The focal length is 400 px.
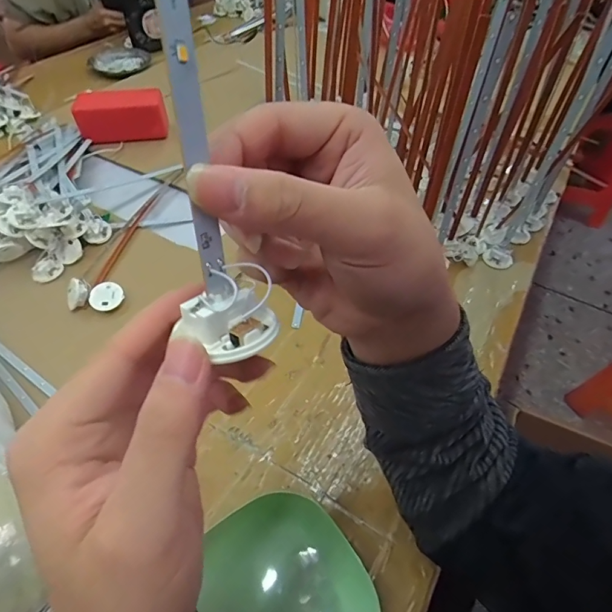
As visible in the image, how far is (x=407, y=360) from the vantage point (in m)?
0.195

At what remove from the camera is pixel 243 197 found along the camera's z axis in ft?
0.398

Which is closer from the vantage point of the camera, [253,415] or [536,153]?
[253,415]

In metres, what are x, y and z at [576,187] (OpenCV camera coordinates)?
(1.242, -0.547, 1.845)

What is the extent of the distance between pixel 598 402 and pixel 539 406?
0.160 m

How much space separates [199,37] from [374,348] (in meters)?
1.233

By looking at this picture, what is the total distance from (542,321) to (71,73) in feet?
5.546

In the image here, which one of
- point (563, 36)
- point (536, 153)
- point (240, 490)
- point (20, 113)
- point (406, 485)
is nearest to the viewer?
point (406, 485)

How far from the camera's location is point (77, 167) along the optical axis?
653 mm

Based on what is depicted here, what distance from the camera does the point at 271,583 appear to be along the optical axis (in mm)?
322

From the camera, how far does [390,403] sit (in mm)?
218

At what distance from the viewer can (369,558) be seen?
0.334 metres

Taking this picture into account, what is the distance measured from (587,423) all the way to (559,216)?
1.101 m

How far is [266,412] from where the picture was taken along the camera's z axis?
0.418m

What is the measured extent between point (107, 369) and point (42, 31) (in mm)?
1501

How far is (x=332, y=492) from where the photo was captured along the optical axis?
369 millimetres

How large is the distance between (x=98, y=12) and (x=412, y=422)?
1449 mm

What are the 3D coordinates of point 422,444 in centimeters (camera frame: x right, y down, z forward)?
(6.8, 8.1, 23.4)

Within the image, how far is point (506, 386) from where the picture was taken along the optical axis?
54.67 inches

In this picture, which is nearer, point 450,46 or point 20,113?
point 450,46

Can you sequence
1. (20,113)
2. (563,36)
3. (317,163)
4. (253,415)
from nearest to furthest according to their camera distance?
(317,163) → (253,415) → (563,36) → (20,113)

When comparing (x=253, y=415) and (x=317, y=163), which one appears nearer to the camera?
(x=317, y=163)

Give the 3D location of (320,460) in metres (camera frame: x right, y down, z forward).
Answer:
(0.014, 0.150, 0.388)
